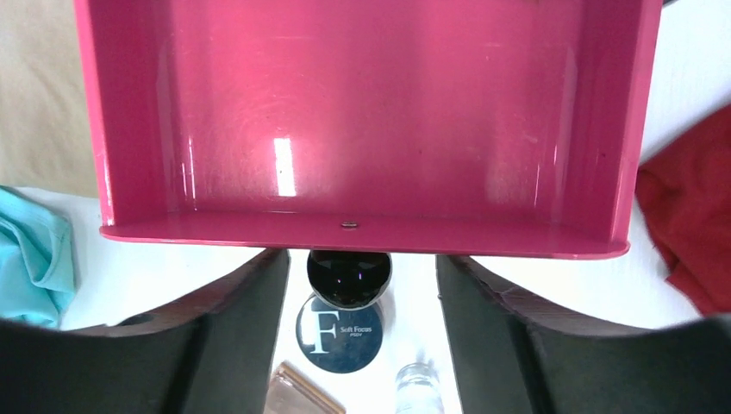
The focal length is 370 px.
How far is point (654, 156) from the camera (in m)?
0.245
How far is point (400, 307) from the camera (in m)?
0.283
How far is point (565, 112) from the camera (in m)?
0.137
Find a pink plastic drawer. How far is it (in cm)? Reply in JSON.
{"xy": [384, 125], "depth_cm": 14.8}
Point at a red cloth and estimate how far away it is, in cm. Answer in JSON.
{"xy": [684, 178], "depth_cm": 23.3}
